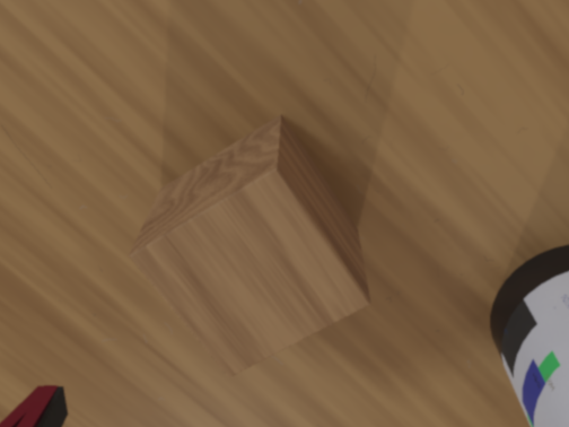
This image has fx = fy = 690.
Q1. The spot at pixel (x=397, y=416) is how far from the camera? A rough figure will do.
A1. 25 centimeters

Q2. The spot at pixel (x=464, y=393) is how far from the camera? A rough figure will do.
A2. 25 centimeters

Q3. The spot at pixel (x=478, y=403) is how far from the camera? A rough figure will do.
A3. 25 centimeters

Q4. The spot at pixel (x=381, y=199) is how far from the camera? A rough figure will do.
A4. 22 centimeters

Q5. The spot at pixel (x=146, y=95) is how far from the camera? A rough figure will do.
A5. 20 centimeters

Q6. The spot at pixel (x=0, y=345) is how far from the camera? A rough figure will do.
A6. 24 centimeters

